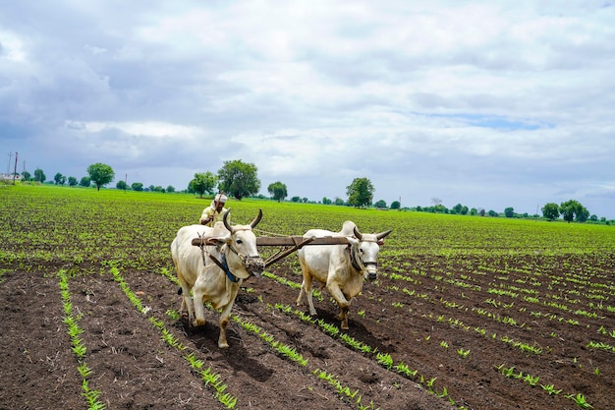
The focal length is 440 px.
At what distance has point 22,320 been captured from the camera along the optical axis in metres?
8.17

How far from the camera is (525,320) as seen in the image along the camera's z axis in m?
10.8

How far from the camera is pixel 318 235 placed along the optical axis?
10117 mm

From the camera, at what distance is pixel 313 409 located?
5609 mm

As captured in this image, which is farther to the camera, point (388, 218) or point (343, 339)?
point (388, 218)

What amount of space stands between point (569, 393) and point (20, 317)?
380 inches

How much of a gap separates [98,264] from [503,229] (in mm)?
49952

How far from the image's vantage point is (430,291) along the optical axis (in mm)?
13289

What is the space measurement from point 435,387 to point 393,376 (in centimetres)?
64

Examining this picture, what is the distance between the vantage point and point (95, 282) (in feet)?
37.6

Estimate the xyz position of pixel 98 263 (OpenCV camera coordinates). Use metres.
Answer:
(-6.66, 1.88, 14.12)

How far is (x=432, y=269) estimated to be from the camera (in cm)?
1748

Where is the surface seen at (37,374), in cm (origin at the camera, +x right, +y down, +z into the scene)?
(-369, 231, 605)

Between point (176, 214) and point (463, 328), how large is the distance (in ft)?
115

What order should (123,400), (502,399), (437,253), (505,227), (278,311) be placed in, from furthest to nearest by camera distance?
(505,227) → (437,253) → (278,311) → (502,399) → (123,400)

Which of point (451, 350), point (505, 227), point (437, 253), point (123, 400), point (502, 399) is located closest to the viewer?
point (123, 400)

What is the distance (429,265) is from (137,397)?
1486 cm

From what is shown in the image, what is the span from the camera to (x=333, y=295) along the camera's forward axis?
29.5 ft

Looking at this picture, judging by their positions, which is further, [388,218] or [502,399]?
[388,218]

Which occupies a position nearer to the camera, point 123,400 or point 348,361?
point 123,400

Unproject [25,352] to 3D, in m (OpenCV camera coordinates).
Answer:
(-4.26, 2.22, 6.68)

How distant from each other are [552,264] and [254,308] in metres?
18.0

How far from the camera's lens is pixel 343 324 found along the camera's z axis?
29.3 ft
